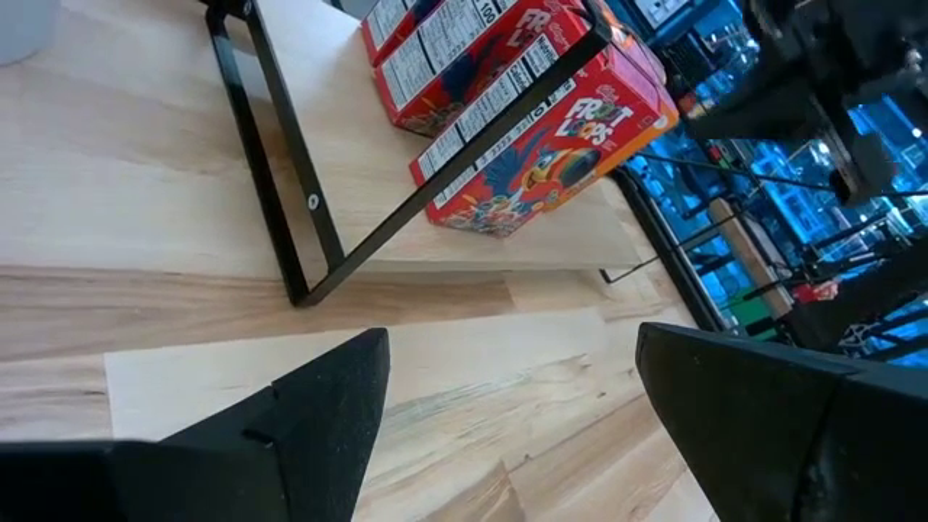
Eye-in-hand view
pointing at the red box @ column 387, row 36: required horizontal and vertical move
Answer: Go 0.057m left and 0.087m up.
What's the approach-axis offset to the red box @ column 387, row 36 from the fingertips?
Answer: About 0.204m.
